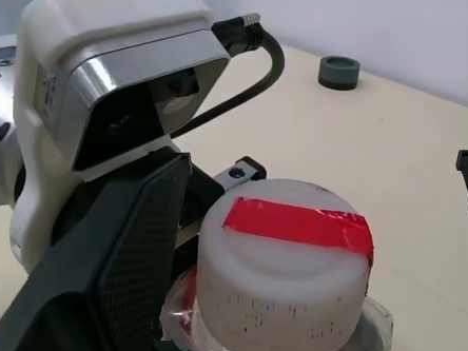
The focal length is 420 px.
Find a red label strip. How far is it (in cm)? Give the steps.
Position in the image: (254, 216)
Endpoints: (231, 207), (372, 241)
Apparent size = √((372 - 231)² + (241 - 207)²) = 145 px
True size ≈ 3.5 cm
Distance from the camera = focal length · true size / apparent size = 420 · 3.5 / 145 = 10.1 cm
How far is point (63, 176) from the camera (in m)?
0.125
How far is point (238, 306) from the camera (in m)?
0.087
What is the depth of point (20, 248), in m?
0.143
